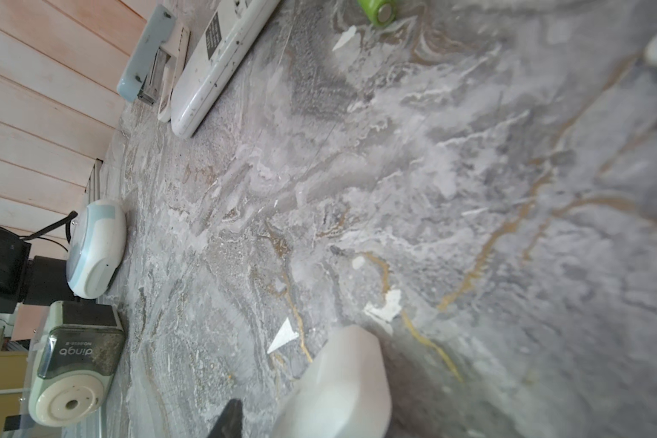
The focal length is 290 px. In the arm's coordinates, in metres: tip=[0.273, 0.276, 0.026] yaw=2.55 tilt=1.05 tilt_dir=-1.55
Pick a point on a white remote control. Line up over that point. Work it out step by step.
White remote control: pixel (210, 64)
Going straight down, the gripper lands at: (316, 406)
Gap right in the picture: about -0.071 m
Gap up in the picture: about 0.197 m
Picture right, in the arm's axes = (cos(yaw), sin(yaw)) = (cos(2.55), sin(2.55)) = (-0.830, 0.558)
Picture up, in the arm's axes = (-sin(yaw), cos(yaw)) = (-0.558, -0.830)
Move = gap right * picture right + gap up * picture up = -0.071 * (-0.830, 0.558) + 0.197 * (-0.558, -0.830) = (-0.051, -0.203) m
Target = tip + move = (0.273, 0.276) + (-0.051, -0.203) = (0.222, 0.073) m
Length of the move = sqrt((-0.051)^2 + (-0.203)^2) = 0.209 m
Already lined up (within 0.02 m)? 0.209 >= 0.02, so no
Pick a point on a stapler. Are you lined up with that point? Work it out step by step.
Stapler: pixel (156, 62)
Going straight down, the gripper lands at: (316, 406)
Gap right in the picture: about -0.168 m
Gap up in the picture: about 0.273 m
Picture right, in the arm's axes = (cos(yaw), sin(yaw)) = (cos(2.55), sin(2.55)) = (-0.830, 0.558)
Picture up, in the arm's axes = (-sin(yaw), cos(yaw)) = (-0.558, -0.830)
Move = gap right * picture right + gap up * picture up = -0.168 * (-0.830, 0.558) + 0.273 * (-0.558, -0.830) = (-0.013, -0.320) m
Target = tip + move = (0.273, 0.276) + (-0.013, -0.320) = (0.260, -0.044) m
Length of the move = sqrt((-0.013)^2 + (-0.320)^2) = 0.320 m
Lined up (within 0.02 m)? 0.320 >= 0.02, so no
